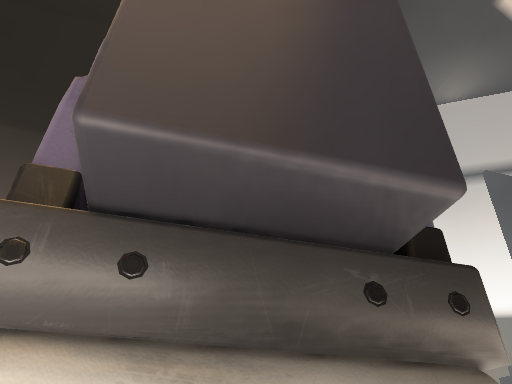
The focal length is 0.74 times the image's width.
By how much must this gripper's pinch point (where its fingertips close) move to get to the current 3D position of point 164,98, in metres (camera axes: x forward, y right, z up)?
(-0.073, -0.009, -0.014)

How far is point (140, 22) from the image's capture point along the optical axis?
0.212 ft

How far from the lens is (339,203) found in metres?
0.07

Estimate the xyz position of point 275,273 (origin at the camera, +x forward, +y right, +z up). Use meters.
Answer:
(0.067, 0.003, -0.014)

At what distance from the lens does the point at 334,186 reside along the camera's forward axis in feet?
0.20

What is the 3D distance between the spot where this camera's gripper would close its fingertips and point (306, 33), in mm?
55

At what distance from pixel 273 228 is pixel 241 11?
0.140ft

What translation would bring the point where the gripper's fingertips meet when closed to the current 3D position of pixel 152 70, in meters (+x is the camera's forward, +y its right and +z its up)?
(-0.070, -0.011, -0.009)

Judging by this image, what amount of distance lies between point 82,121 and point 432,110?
0.06 metres

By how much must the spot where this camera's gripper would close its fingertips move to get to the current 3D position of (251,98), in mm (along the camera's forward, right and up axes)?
(-68, 4, -13)

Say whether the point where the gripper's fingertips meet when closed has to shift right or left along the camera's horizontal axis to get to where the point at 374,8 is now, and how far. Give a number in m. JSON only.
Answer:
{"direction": "right", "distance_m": 0.032}

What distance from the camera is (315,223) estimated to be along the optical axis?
70 mm

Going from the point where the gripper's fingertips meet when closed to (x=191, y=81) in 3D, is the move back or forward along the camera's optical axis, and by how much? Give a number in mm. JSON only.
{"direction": "back", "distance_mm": 69}

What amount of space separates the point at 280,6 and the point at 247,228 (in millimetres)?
46

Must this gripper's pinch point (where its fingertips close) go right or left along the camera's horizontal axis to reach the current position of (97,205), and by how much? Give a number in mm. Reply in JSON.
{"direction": "left", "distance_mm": 23}

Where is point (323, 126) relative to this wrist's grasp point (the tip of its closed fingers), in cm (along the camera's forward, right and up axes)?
(-6.7, 1.5, -1.8)

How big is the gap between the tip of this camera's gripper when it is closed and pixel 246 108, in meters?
0.07

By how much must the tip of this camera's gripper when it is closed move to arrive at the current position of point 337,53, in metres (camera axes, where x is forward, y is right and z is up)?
(-0.054, 0.020, -0.001)
